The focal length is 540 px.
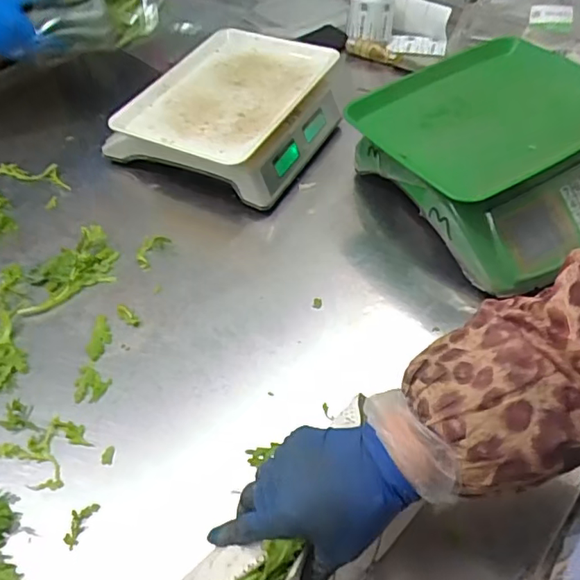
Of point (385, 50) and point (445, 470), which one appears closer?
point (445, 470)

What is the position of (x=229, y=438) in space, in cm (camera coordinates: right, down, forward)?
(-5.7, 14.0, 51.3)

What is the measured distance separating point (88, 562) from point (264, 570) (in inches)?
7.52

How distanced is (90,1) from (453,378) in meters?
0.707

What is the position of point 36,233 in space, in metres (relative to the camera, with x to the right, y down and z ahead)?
(-0.330, -0.074, 0.706)

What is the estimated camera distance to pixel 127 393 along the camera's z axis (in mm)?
548

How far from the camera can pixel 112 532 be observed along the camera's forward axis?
1.518ft

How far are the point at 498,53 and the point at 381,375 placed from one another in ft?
1.474

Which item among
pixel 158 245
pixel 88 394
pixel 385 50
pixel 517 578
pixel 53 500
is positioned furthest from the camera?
pixel 385 50

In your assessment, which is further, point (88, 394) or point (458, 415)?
point (88, 394)

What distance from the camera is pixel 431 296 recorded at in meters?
0.610

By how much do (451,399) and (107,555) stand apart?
31.6 centimetres

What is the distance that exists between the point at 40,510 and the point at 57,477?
2.9 centimetres

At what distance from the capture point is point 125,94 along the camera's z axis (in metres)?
1.057

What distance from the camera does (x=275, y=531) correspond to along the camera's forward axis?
36.1cm

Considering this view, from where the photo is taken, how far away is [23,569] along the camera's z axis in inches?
17.64

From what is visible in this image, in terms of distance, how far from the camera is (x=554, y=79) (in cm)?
70.1

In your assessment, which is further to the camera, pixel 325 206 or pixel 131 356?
pixel 325 206

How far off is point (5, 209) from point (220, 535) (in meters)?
0.545

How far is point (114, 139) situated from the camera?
73.0cm

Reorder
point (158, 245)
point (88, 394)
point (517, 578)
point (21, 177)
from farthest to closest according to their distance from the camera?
point (21, 177) → point (158, 245) → point (88, 394) → point (517, 578)

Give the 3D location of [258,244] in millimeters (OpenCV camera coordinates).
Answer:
(-40, -57, 683)

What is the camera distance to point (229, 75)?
29.42 inches
